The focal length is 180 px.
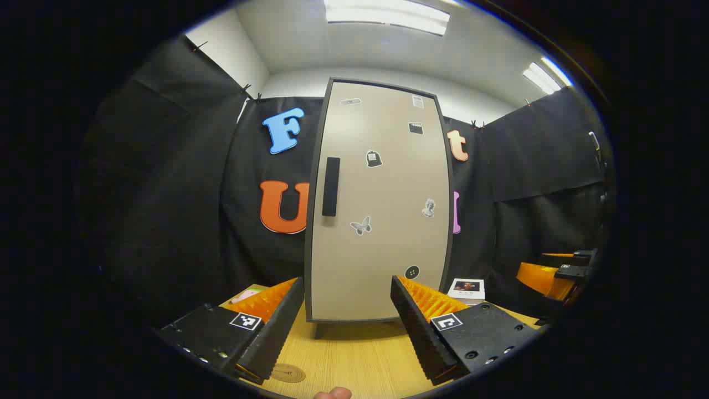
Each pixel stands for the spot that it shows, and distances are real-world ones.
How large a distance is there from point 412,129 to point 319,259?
0.45 meters

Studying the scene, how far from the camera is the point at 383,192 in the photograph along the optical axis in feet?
1.34

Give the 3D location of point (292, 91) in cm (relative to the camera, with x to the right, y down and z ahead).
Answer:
(-56.9, -117.9, 130.7)

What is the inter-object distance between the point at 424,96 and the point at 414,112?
121mm

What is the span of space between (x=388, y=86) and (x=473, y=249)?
1085 millimetres

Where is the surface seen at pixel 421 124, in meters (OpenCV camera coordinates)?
(0.201, -0.254, 0.447)

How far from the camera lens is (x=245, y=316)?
0.07 meters

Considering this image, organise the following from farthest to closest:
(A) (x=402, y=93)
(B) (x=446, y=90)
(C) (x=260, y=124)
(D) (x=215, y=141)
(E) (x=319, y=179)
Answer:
(B) (x=446, y=90)
(C) (x=260, y=124)
(D) (x=215, y=141)
(A) (x=402, y=93)
(E) (x=319, y=179)

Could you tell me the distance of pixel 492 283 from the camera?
0.80 metres

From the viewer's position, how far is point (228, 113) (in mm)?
679

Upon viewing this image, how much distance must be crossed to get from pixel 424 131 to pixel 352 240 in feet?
1.29

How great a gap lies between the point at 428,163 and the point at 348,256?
1.098 feet

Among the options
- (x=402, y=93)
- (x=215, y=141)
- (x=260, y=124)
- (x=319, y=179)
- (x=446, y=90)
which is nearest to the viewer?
(x=319, y=179)

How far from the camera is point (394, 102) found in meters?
0.45

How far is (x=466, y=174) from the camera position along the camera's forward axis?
3.104ft

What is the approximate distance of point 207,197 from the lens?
2.104 feet

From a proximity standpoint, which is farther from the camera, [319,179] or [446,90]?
[446,90]

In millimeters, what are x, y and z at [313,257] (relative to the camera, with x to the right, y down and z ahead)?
(-88, 146, 374)

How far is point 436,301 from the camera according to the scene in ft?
0.31

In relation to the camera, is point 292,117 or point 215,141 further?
point 292,117

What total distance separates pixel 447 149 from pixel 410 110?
0.573 feet

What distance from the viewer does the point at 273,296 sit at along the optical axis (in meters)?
0.10

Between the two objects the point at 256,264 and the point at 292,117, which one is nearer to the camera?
the point at 256,264
